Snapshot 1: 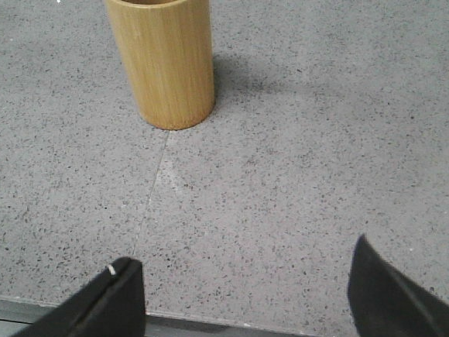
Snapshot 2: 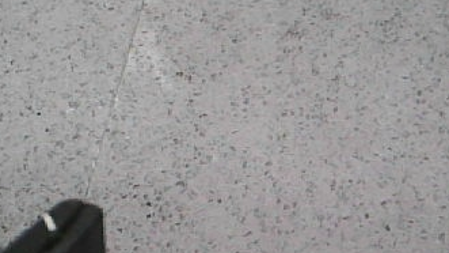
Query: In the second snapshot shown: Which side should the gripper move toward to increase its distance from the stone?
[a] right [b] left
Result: a
